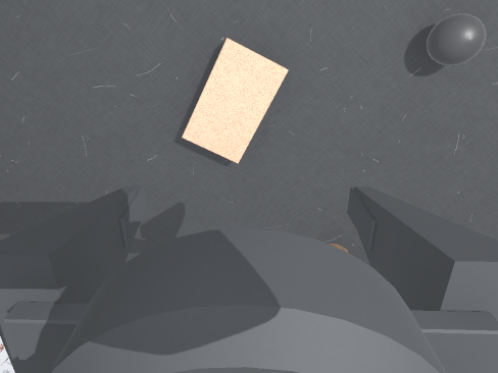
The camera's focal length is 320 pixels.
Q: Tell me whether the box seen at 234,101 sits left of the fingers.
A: Yes.
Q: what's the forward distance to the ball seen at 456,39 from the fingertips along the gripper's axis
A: 16.7cm.
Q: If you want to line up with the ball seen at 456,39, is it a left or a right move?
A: Right.
